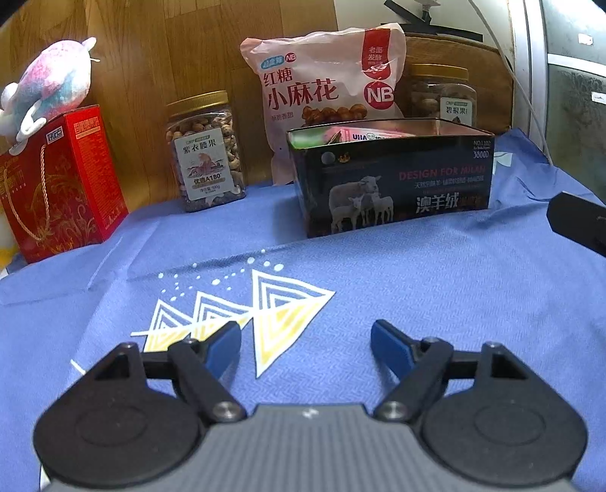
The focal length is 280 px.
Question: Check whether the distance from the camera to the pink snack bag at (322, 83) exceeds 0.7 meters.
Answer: no

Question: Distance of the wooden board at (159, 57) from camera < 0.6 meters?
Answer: yes

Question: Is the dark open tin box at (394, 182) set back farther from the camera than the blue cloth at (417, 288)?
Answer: yes

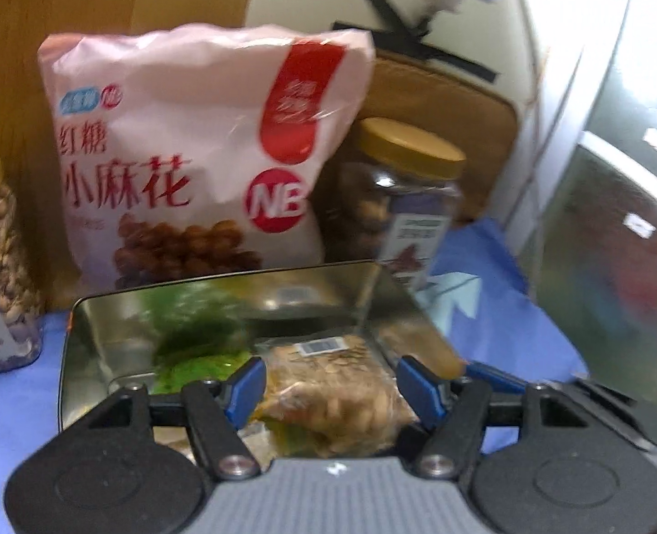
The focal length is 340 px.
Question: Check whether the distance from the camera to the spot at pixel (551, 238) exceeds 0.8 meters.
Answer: no

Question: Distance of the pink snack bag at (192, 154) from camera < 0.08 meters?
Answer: no

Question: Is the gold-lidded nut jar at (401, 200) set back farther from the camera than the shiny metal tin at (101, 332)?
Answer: yes

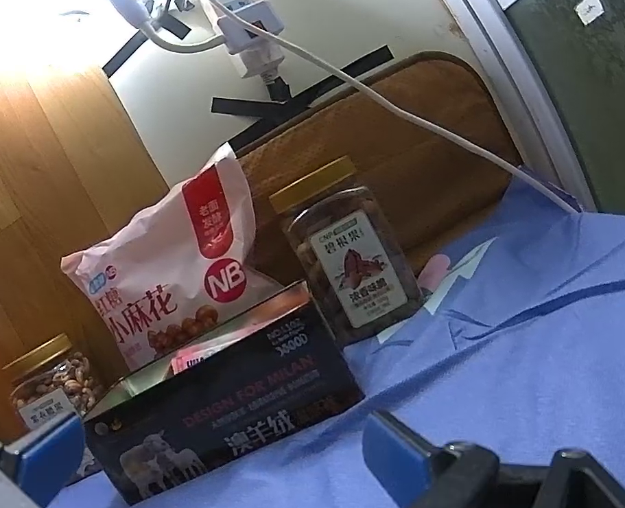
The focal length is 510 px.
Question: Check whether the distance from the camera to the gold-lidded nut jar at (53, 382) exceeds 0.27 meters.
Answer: yes

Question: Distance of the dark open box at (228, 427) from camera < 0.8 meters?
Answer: yes

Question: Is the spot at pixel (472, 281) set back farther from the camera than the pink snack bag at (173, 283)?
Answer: no

